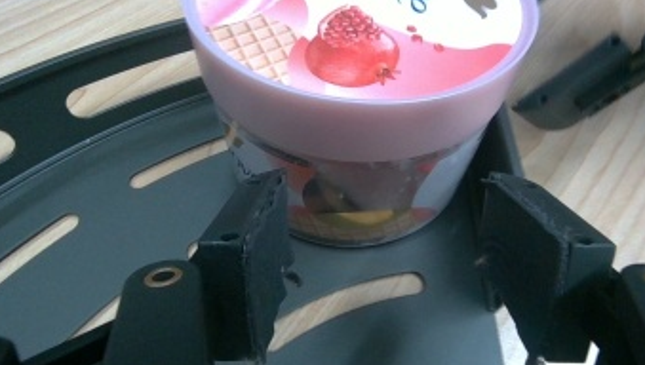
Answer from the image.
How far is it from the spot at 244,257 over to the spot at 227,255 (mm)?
3 mm

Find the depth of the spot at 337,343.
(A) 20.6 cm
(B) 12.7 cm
B

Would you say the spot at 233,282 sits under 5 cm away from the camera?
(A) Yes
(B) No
B

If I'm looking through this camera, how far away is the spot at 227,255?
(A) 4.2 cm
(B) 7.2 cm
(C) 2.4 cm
B

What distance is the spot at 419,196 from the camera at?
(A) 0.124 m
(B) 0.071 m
A

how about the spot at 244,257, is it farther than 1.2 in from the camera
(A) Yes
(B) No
A

